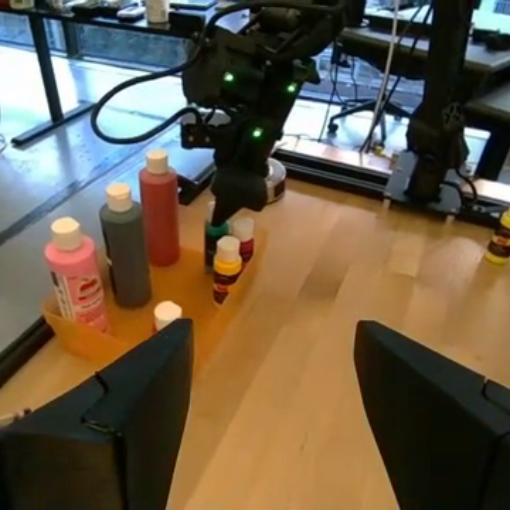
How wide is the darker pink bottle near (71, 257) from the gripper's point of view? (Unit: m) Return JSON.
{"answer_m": 0.046}

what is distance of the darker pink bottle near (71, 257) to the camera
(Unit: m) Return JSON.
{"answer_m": 0.455}

